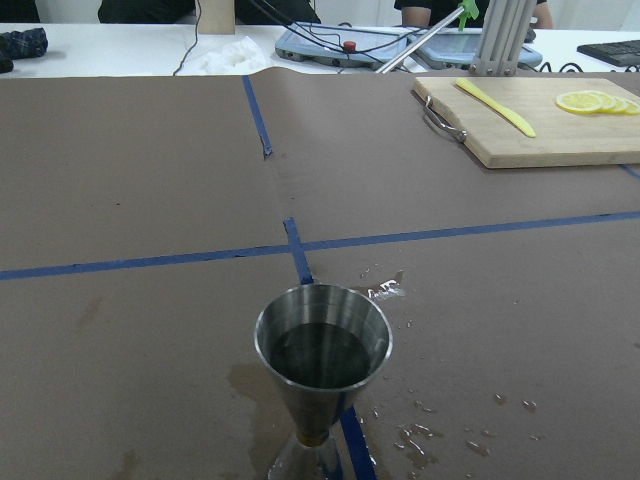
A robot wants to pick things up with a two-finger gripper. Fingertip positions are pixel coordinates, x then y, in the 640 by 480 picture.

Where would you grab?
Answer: [[227, 372], [410, 394]]

